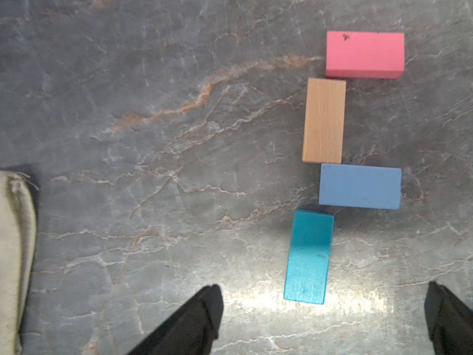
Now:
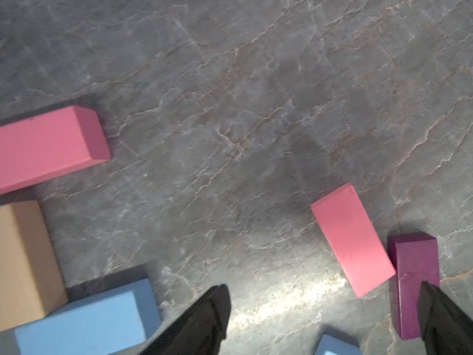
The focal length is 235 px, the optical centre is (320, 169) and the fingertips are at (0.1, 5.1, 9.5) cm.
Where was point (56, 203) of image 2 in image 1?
[353, 95]
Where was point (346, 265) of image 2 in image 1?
out of view
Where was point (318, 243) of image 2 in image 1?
out of view
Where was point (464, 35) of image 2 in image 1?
out of view
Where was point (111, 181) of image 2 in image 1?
[392, 93]
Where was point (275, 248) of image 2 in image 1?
out of view
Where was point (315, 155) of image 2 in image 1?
out of view
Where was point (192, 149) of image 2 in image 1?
[451, 91]
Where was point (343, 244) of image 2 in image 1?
out of view
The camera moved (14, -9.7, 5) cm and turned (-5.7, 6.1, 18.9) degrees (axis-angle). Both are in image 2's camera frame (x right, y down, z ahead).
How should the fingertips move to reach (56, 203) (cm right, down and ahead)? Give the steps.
In image 1: (353, 95)
Lens distortion: small
With the camera's turn undone = (353, 95) rotated by (5.7, -6.1, -18.9) degrees = (299, 66)
Disparity in x = 299 - 56 = 243 px
Pixels from centre = 299 - 320 = -21 px
Depth = (focal length * move right - pixels from centre * move ahead) / disparity = (235 * 14 - (-21) * 5) / 243 = (3290 - (-105)) / 243 = 3395 / 243 = 14.0 cm
Right of the camera: about -15.9 cm
Down from the camera: about 1.9 cm
From the fingertips = (right, down, depth) - fingertips = (-15.9, 1.9, 14.0) - (0.1, 5.1, 9.5) = (-16.0, -3.2, 4.5) cm
Between the fingers? no
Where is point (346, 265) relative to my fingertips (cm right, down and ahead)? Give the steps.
In image 1: out of view, so can't triangulate
Depth: about 14.4 cm
Right of the camera: about 1.6 cm
Down from the camera: about 5.5 cm
From the fingertips = (right, down, depth) - fingertips = (1.6, 5.5, 14.4) - (0.1, 5.1, 9.5) = (1.5, 0.4, 4.9) cm
Between the fingers? no
